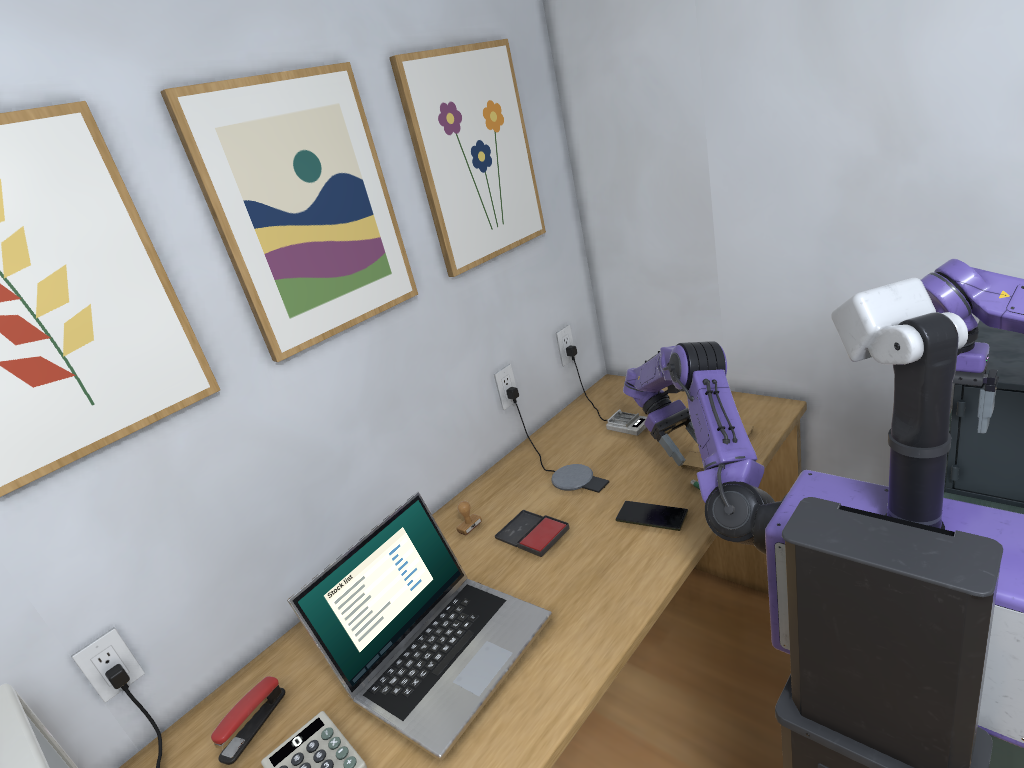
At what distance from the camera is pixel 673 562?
1.26 metres

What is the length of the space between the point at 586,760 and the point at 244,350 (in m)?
1.41

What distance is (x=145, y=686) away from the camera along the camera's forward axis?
112.7cm

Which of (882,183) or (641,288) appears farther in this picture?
(641,288)

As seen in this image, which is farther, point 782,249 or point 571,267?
point 571,267

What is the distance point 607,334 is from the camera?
2.05 meters

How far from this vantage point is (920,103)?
1.25 metres

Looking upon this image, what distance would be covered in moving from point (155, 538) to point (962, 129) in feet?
5.68

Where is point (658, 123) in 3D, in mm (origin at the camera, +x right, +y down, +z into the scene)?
(385, -684, 1614)

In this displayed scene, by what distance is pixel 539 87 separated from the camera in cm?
170.1

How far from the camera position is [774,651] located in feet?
6.13

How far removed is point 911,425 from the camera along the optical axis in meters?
0.74

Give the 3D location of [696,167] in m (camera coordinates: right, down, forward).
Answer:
(0.481, -0.564, 1.602)

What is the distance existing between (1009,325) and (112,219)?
133.2 centimetres

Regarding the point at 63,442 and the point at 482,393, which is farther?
the point at 482,393

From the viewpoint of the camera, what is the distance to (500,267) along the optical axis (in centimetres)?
167.7

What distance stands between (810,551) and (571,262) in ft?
4.40

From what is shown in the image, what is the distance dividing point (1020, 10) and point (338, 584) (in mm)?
1603

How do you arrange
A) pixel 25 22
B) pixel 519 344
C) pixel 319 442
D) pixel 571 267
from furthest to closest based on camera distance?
1. pixel 571 267
2. pixel 519 344
3. pixel 319 442
4. pixel 25 22

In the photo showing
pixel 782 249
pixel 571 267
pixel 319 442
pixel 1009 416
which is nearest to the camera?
pixel 1009 416

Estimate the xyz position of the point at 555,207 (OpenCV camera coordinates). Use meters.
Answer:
(0.129, -0.522, 1.817)

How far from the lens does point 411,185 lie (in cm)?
142.5

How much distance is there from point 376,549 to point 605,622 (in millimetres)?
458
